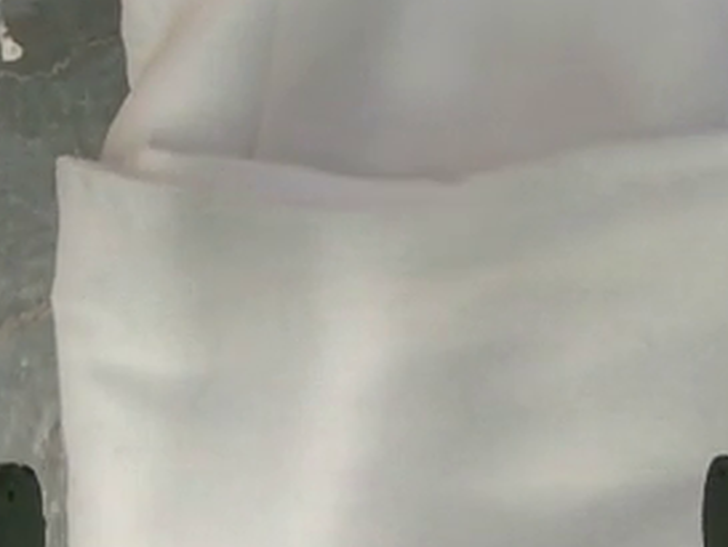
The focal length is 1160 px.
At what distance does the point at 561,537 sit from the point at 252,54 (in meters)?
0.12

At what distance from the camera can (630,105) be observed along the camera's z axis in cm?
24.7

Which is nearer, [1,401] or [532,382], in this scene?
[532,382]

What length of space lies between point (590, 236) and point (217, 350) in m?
0.07

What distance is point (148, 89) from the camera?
0.24 meters

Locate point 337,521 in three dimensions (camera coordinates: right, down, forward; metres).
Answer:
(-0.005, 0.049, 0.223)

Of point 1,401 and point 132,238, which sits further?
point 1,401

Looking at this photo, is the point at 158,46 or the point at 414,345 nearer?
the point at 414,345

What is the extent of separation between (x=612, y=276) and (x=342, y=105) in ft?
0.23

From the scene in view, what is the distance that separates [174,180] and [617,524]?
0.11m

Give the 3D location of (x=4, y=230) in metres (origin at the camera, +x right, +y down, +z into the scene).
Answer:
(-0.077, -0.009, 0.248)

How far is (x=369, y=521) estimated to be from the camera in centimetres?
22.3

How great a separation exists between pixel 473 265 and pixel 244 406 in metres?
0.05

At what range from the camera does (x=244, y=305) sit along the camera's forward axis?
0.727 feet

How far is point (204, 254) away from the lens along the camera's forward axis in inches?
8.81

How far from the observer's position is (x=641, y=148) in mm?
218

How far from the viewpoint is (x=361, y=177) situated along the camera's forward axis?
248mm

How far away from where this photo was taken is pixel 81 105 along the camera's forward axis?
0.810 ft

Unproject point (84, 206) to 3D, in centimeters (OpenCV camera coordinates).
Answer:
(-5.6, -1.3, 23.1)

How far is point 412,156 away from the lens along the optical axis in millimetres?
248

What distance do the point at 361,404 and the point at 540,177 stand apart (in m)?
0.06
